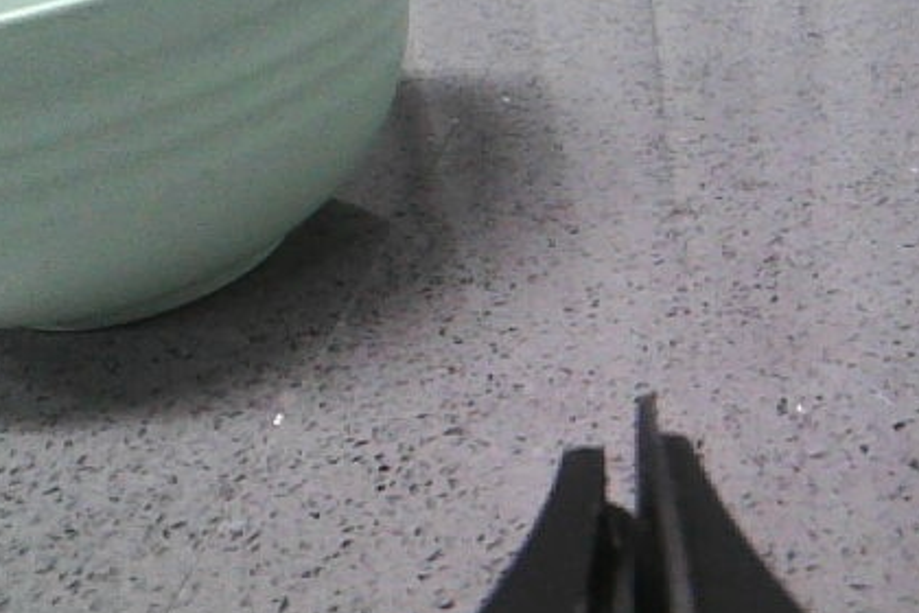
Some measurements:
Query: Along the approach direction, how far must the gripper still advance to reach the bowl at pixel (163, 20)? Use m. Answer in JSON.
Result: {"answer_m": 0.108}
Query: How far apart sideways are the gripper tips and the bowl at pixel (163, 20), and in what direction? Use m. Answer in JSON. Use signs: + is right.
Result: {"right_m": -0.089}
